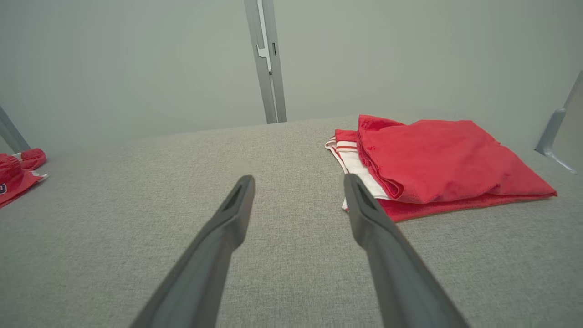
From where the picture was taken, the spot at 450,106 is about 786 mm away.
Looking through the camera, the spot at 123,213 is about 282 mm away.
Of the spot at 306,244 and the spot at 292,26, the one sitting further away is the spot at 292,26.
The scene depth at the spot at 172,171 is 351 mm.
The distance from the camera to the spot at 156,71 is 718 mm.
The depth of the spot at 529,33 is 657 mm.
